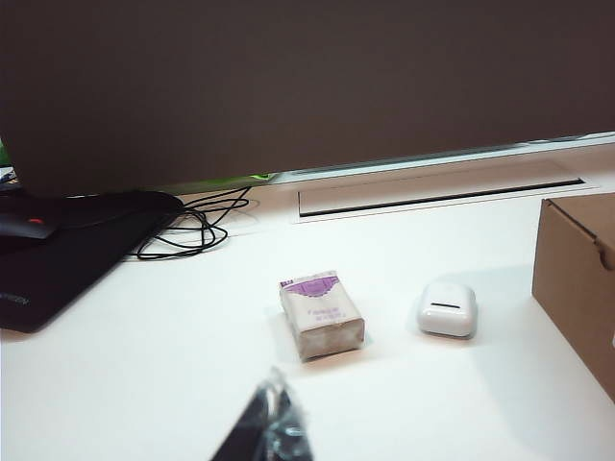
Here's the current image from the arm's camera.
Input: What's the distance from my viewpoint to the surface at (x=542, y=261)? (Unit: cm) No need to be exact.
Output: 36 centimetres.
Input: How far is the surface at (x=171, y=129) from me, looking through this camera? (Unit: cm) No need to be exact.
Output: 65 centimetres.
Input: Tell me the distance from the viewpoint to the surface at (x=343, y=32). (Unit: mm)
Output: 594 millimetres.
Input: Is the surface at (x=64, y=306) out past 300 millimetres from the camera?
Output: Yes.
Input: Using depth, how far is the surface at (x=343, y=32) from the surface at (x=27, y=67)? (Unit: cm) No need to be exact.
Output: 44 centimetres.
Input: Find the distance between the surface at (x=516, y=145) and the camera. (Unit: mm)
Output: 702 millimetres.
